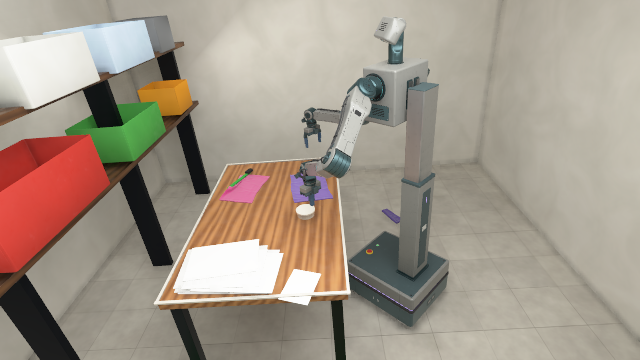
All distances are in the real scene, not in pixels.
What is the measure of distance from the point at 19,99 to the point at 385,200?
2.75m

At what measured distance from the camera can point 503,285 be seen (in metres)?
2.36

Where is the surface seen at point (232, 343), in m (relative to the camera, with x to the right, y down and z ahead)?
(-0.530, 0.990, 2.125)

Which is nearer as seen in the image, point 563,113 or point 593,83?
point 593,83

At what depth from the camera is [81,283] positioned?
8.593 ft

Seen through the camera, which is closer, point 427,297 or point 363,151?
point 427,297

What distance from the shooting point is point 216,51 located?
3360mm

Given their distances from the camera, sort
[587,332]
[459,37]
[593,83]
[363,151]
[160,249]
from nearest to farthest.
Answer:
[587,332] → [593,83] → [160,249] → [459,37] → [363,151]

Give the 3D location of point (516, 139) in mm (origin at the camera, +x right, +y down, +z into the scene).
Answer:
(1721, -355, 3074)

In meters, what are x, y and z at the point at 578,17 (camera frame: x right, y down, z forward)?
(1.647, -1.036, 2.237)

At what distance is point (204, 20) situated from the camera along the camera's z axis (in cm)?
322.9

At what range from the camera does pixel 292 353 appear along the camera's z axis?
80.21 inches

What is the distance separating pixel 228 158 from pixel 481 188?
104.84 inches

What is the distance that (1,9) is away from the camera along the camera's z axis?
2.11m

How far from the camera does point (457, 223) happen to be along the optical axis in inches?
117.63

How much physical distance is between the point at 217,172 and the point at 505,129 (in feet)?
9.85

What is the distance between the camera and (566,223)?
2.48 metres

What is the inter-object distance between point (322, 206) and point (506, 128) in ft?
7.16

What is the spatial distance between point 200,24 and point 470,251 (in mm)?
3054

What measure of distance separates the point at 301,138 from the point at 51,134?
2151mm

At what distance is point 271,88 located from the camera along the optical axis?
3532 mm

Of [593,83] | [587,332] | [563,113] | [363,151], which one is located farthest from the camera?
[363,151]

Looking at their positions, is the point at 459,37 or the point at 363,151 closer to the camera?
the point at 459,37
